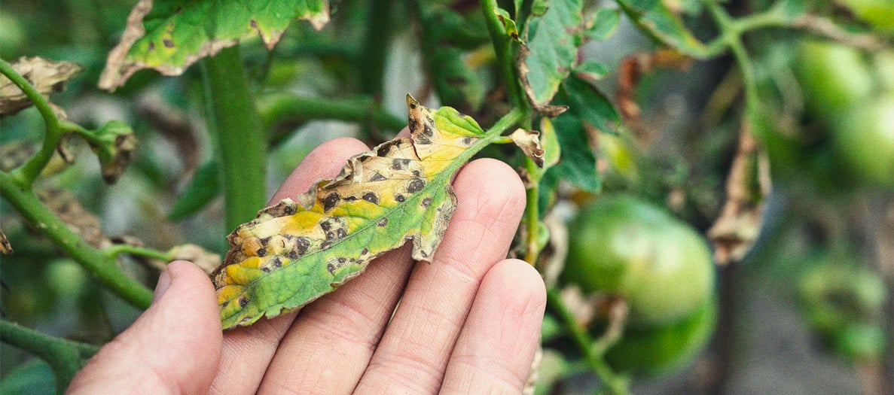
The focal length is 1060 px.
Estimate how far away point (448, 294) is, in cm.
27.6
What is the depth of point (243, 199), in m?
0.300
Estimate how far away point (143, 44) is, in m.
0.260
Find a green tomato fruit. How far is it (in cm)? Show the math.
Position in the image: (639, 260)
Edges: (572, 224), (711, 296)
Apparent span = sqrt((711 - 572)**2 + (296 - 224)**2) = 157 px
Actual span ~ 6.0 cm
Distance = focal length * actual span / apparent span = 1060 * 6.0 / 157 = 40.5 cm
